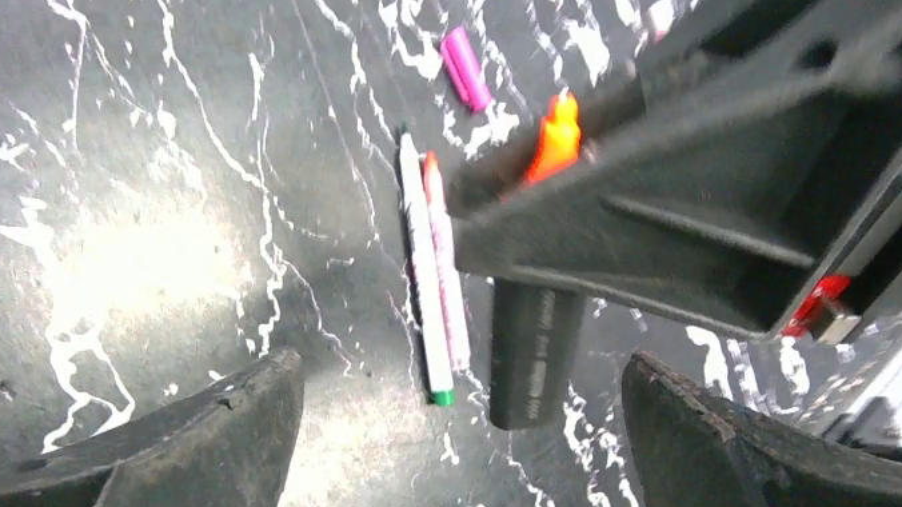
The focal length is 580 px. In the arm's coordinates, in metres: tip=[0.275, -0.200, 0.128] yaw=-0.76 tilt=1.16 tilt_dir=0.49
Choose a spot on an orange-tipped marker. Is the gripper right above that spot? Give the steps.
Orange-tipped marker: pixel (561, 134)
Going straight down, the gripper lands at: (307, 374)
Offset right in the image ≈ 0.004 m
Offset up in the image ≈ 0.051 m
Image right, in the arm's axes = (cos(yaw), sin(yaw)) = (cos(-0.76), sin(-0.76)) = (0.725, -0.689)
Image up, in the arm's axes = (-sin(yaw), cos(yaw)) = (0.689, 0.725)
Move = offset right · image right + offset up · image up = 0.004 · (0.725, -0.689) + 0.051 · (0.689, 0.725) = (0.038, 0.034) m
Goal = tip + move = (0.275, -0.200) + (0.038, 0.034) = (0.313, -0.166) m
Length of the move = √(0.038² + 0.034²) = 0.051 m
Lined up (within 0.02 m)? 0.051 ≥ 0.02, so no
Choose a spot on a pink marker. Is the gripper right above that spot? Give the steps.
Pink marker: pixel (462, 66)
Going straight down, the gripper lands at: (307, 374)
Offset right in the image ≈ 0.069 m
Offset up in the image ≈ 0.160 m
Image right, in the arm's axes = (cos(yaw), sin(yaw)) = (cos(-0.76), sin(-0.76)) = (0.725, -0.689)
Image up, in the arm's axes = (-sin(yaw), cos(yaw)) = (0.689, 0.725)
Move = offset right · image right + offset up · image up = 0.069 · (0.725, -0.689) + 0.160 · (0.689, 0.725) = (0.160, 0.068) m
Goal = tip + move = (0.275, -0.200) + (0.160, 0.068) = (0.435, -0.132) m
Length of the move = √(0.160² + 0.068²) = 0.174 m
Lined up (within 0.02 m)? 0.174 ≥ 0.02, so no
